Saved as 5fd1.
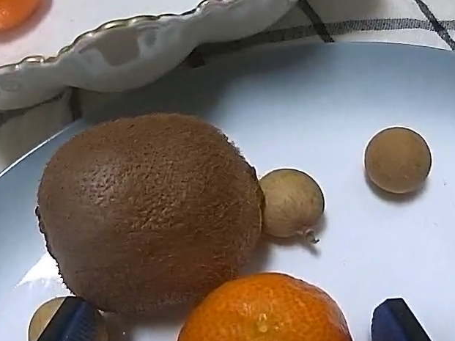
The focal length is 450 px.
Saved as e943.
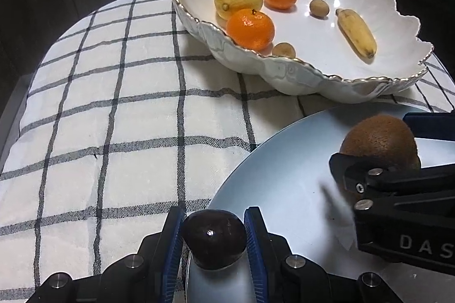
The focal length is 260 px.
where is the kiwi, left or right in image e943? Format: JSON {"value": "right"}
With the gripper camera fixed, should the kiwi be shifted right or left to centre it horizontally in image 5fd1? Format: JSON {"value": "right"}
